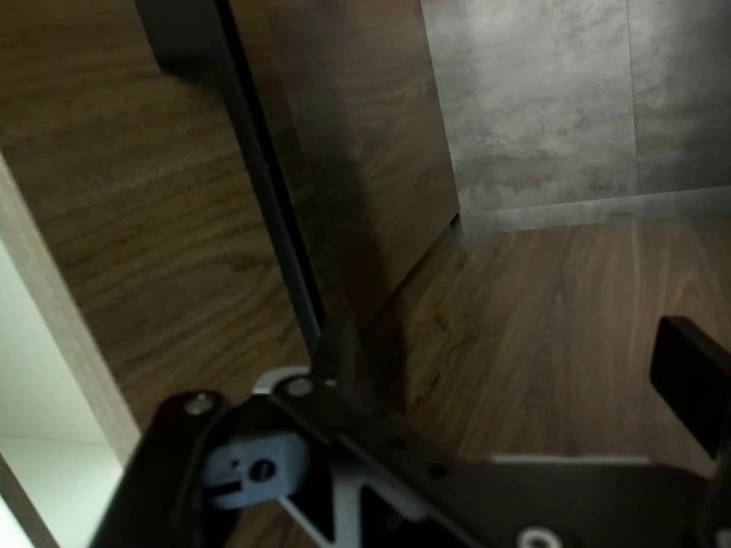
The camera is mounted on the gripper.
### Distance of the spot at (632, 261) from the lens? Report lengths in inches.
26.4 inches

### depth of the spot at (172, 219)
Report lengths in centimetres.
21.7 centimetres

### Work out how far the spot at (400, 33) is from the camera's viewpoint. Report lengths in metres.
0.718 metres

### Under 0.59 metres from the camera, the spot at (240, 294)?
yes

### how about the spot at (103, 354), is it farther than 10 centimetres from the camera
yes

